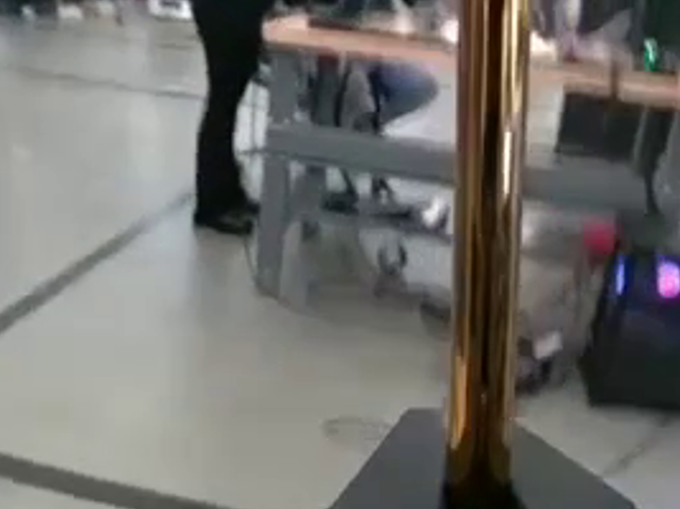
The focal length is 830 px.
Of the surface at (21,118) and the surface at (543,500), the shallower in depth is the surface at (543,500).
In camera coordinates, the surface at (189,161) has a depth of 12.6 ft.
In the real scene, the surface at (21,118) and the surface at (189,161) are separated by 3.2 ft, point to point.
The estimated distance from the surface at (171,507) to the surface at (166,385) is 1.5 ft.
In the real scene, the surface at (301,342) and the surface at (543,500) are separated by 7.6 ft, point to point.
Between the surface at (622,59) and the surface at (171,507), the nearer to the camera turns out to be the surface at (171,507).
